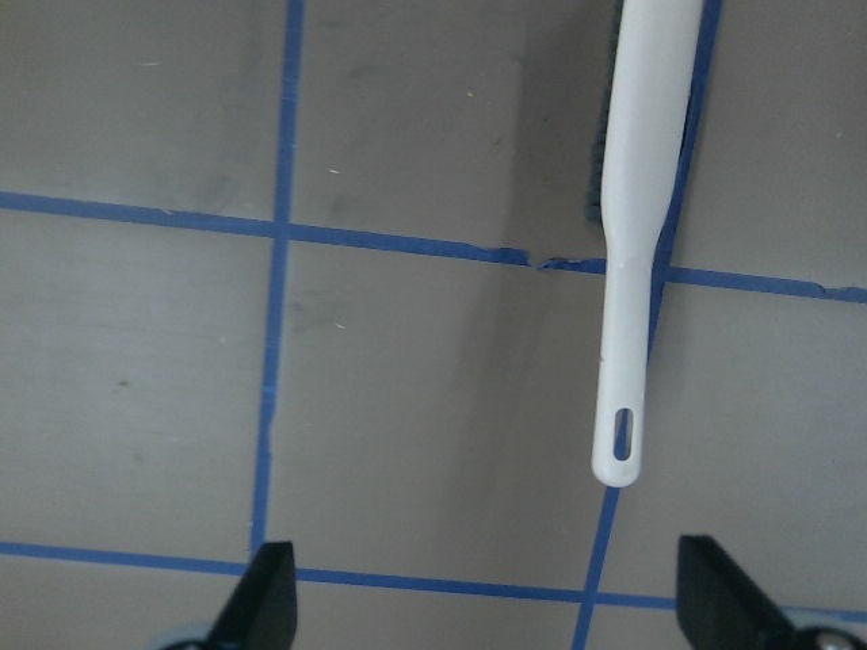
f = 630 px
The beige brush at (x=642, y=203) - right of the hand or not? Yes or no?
Yes
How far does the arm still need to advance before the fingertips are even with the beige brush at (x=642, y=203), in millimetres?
190 millimetres
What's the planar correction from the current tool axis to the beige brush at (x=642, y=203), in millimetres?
Right: 97 millimetres, up: 105 millimetres
